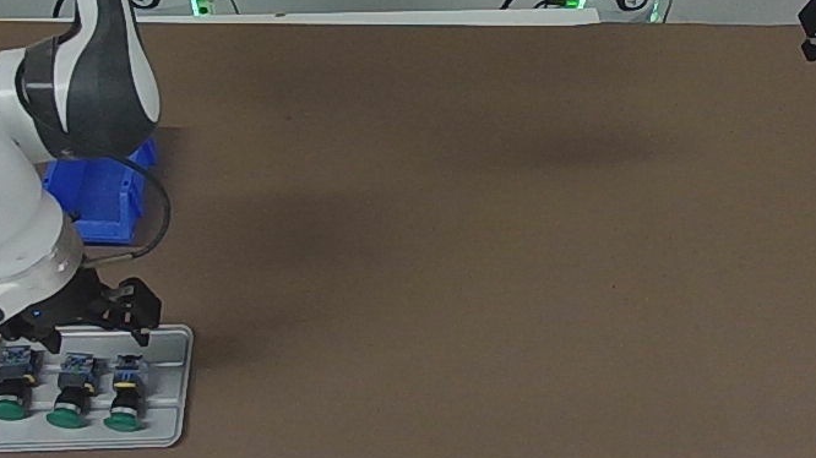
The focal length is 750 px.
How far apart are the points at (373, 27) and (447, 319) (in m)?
0.526
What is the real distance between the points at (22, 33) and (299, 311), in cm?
67.5
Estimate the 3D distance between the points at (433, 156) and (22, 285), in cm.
62.0
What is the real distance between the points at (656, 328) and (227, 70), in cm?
72.4
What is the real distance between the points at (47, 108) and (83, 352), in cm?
41.3
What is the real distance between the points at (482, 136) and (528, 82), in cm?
13.6
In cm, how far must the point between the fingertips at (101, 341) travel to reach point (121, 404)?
10.7
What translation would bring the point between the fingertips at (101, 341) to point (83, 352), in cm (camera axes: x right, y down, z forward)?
-5.7, 3.5, 9.9
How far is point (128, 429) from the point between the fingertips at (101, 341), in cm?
12.6
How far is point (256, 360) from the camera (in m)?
0.909
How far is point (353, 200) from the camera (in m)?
1.043
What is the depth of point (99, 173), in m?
1.055
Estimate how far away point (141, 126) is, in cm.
60.9
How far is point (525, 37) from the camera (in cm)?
123.8
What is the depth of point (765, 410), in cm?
87.9
